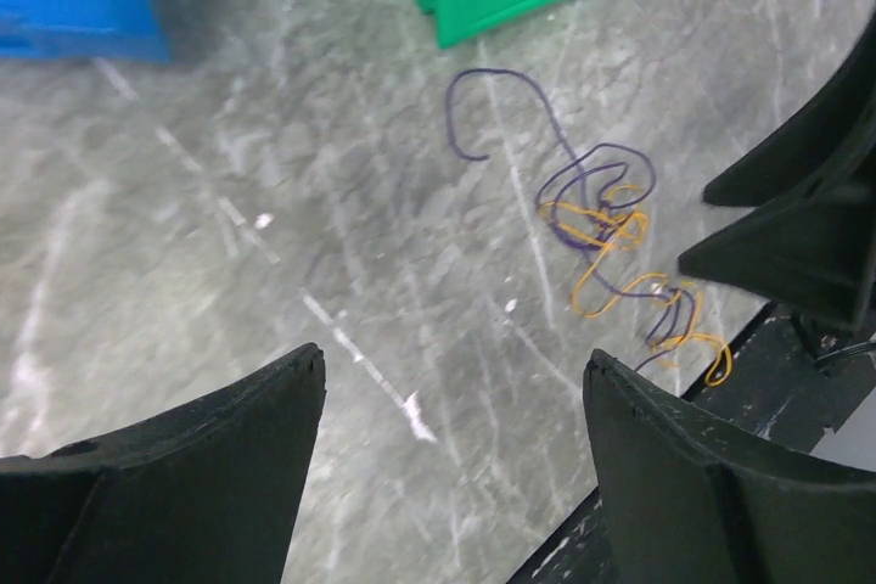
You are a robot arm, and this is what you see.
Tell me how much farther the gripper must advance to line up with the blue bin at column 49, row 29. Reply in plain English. 10.7 centimetres along the approach axis.
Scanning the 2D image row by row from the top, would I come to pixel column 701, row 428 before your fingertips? No.
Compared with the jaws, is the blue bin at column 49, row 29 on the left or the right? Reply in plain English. Looks like left.
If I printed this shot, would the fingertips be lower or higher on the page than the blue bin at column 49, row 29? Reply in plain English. In the shot, the fingertips appear lower than the blue bin at column 49, row 29.
